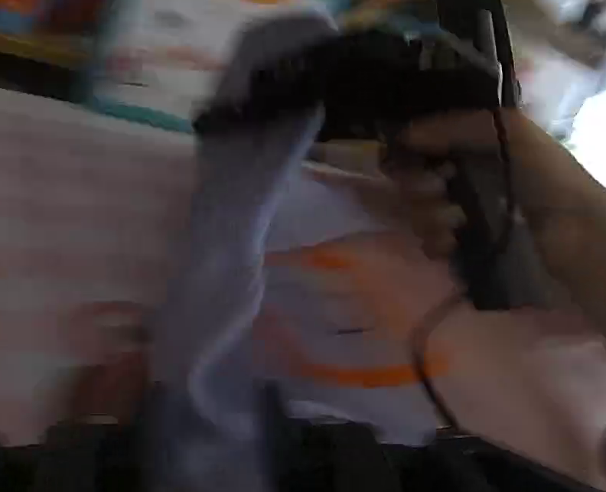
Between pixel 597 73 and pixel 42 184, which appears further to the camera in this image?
pixel 597 73

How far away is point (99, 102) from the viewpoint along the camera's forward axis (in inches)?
18.41

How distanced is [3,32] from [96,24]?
10.0 cm

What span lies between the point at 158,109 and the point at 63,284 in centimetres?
29.8

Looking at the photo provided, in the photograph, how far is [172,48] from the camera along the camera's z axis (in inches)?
19.31

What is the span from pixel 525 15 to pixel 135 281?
775 mm

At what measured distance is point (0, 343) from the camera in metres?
0.191

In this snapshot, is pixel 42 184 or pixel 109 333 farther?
pixel 42 184

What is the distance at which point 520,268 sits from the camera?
0.261 m

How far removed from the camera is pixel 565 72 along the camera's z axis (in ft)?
2.922

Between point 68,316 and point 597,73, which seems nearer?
point 68,316

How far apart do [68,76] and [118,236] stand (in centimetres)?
26.6

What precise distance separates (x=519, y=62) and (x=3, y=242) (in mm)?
825

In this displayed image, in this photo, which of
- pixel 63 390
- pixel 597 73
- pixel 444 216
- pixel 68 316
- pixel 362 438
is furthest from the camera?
pixel 597 73

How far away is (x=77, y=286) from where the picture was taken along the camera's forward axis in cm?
24.2

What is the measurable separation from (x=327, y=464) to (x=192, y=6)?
487 mm

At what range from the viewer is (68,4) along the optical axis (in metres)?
0.490

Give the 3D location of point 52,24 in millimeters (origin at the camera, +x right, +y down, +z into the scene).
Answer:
(-227, -210, 468)

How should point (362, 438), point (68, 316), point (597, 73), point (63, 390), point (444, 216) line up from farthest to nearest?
1. point (597, 73)
2. point (444, 216)
3. point (68, 316)
4. point (63, 390)
5. point (362, 438)

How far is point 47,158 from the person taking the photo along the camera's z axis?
0.337m

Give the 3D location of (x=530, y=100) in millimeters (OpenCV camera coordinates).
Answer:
(381, -236, 872)

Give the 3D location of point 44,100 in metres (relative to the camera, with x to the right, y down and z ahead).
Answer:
(-0.206, -0.120, 0.420)

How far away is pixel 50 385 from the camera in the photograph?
7.32 inches
